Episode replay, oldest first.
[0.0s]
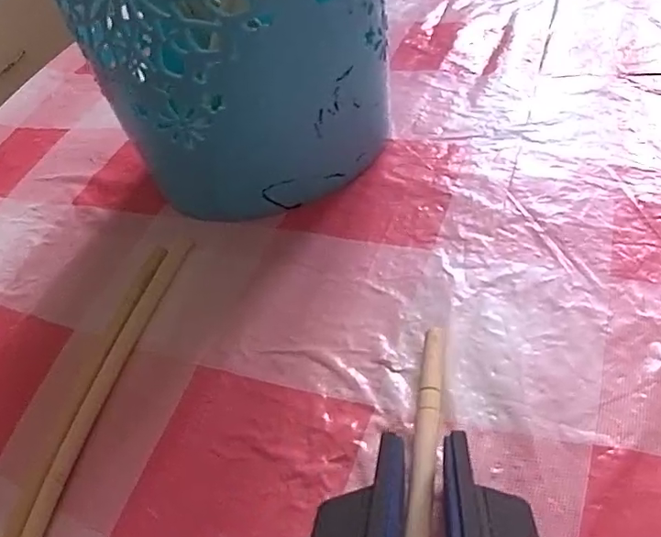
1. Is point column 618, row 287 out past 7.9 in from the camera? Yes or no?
no
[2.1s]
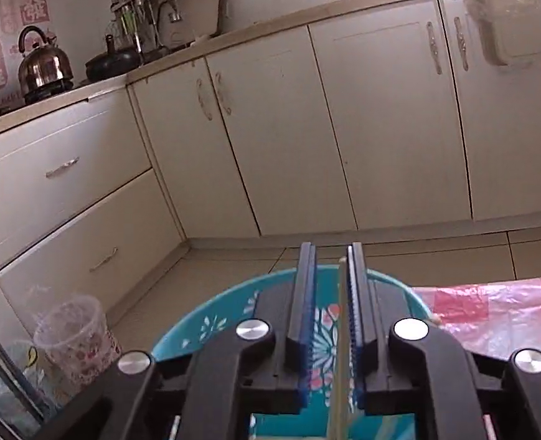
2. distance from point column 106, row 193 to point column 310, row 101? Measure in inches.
30.6
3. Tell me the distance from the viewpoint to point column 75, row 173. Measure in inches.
45.4
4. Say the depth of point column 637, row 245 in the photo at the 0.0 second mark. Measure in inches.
6.2
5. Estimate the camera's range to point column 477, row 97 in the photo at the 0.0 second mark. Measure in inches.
9.1
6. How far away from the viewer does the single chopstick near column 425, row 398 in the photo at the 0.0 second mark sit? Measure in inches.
5.4
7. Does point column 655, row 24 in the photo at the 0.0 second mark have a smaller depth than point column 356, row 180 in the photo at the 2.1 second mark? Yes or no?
yes
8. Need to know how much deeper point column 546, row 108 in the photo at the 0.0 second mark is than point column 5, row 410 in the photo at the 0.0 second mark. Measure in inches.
2.1
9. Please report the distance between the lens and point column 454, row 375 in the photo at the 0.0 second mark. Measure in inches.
5.5
